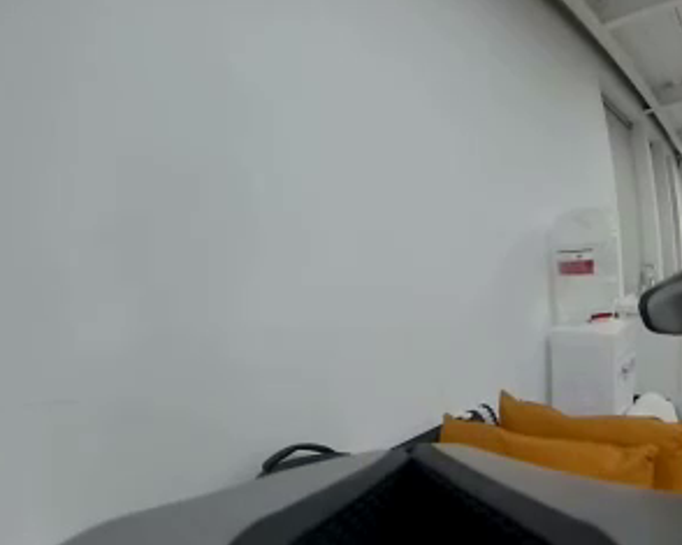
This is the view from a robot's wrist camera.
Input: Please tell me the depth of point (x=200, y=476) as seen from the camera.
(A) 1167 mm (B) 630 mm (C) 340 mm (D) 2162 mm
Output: (B) 630 mm
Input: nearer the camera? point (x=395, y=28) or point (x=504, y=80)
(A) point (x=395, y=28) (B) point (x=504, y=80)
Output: (A) point (x=395, y=28)
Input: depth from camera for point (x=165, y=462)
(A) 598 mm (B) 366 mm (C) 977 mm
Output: (A) 598 mm
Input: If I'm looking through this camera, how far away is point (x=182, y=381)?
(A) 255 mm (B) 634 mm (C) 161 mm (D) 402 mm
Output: (B) 634 mm
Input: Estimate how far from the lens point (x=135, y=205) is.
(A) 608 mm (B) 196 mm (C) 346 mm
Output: (A) 608 mm
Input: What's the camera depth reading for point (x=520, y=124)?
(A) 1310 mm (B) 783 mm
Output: (A) 1310 mm
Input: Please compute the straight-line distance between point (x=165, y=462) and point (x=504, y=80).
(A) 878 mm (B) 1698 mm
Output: (B) 1698 mm
